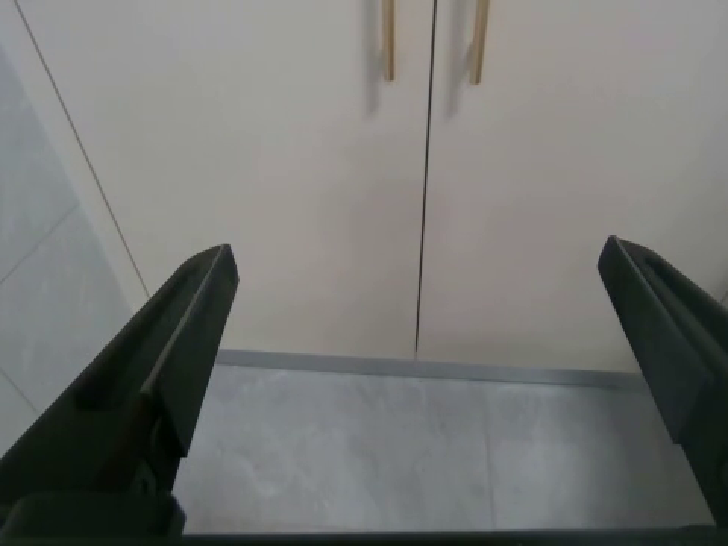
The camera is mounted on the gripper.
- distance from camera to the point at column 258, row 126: 52.7 centimeters.
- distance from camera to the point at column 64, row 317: 60.2 centimeters.
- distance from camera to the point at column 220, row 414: 81.5 centimeters.
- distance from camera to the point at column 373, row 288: 66.5 centimeters.
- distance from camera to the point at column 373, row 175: 55.1 centimeters.
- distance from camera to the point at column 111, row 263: 68.2 centimeters.
